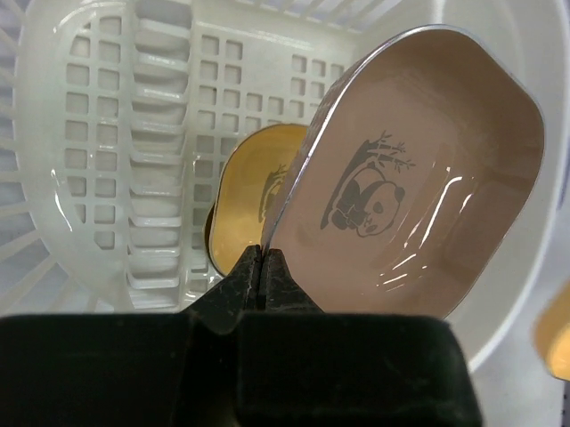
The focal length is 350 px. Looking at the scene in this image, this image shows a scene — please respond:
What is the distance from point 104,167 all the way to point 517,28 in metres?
0.347

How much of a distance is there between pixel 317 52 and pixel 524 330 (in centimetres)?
51.2

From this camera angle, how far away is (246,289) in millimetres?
96

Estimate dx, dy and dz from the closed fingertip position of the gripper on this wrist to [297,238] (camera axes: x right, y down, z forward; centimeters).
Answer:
(1.5, -0.5, 3.8)

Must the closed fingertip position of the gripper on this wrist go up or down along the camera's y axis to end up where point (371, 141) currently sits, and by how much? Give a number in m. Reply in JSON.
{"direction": "up", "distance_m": 0.058}

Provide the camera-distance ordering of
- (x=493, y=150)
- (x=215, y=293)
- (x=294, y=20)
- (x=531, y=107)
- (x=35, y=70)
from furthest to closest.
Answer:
(x=294, y=20), (x=35, y=70), (x=493, y=150), (x=531, y=107), (x=215, y=293)

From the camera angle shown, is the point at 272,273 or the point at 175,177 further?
the point at 175,177

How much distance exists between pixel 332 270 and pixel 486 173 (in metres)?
0.112

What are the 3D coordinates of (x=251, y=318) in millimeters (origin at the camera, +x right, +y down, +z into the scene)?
(-3, 11, 37)

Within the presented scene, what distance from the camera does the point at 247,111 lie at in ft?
1.070

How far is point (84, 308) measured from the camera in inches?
11.48

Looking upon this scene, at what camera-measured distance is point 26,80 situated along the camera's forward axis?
258 mm

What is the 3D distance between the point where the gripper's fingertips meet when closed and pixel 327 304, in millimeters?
66

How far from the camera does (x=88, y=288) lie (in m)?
0.292

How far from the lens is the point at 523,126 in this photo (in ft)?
0.614

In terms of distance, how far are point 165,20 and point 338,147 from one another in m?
0.190

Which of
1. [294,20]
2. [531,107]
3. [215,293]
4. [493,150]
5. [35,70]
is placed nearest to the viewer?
[215,293]

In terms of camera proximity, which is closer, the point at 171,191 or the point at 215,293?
the point at 215,293

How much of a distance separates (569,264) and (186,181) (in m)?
0.619

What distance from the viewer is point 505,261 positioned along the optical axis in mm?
280

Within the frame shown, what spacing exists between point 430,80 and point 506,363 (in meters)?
0.520

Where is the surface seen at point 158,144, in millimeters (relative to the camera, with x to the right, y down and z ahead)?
(-103, -62, 298)

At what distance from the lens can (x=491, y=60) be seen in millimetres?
166

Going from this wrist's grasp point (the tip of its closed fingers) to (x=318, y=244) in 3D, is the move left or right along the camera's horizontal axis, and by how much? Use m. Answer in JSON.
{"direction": "right", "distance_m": 0.028}

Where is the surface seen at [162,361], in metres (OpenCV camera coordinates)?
(-0.011, 0.014, 0.034)

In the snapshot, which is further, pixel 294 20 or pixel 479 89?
pixel 294 20

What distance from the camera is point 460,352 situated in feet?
0.109
